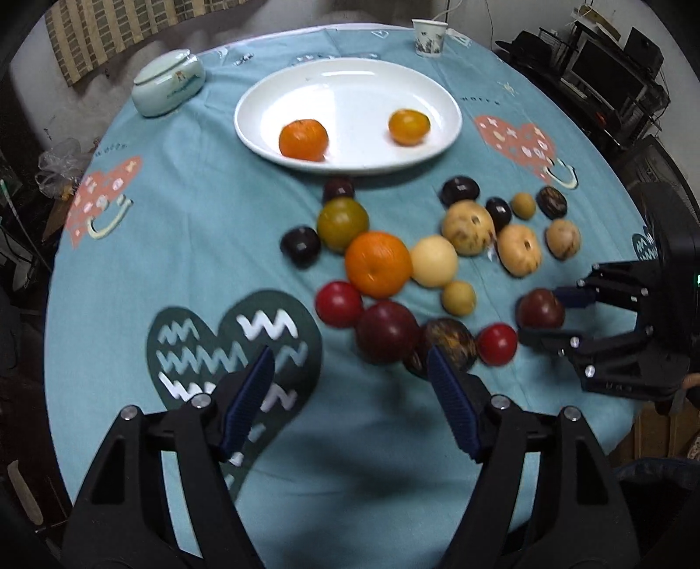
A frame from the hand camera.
The estimated depth of the spot at pixel (176, 237) from the camera is 20.4 centimetres.
Comparing the spot at pixel (368, 71) and the spot at pixel (365, 387), the smaller distance from the camera belongs to the spot at pixel (365, 387).
Ranking the spot at pixel (150, 219) and the spot at pixel (381, 498) by depth, the farther comes out as the spot at pixel (150, 219).
Between the spot at pixel (381, 498) and the spot at pixel (176, 237), the distance is 26.4 centimetres.
The camera's distance to the spot at pixel (369, 117) comes out to 27.3 centimetres.
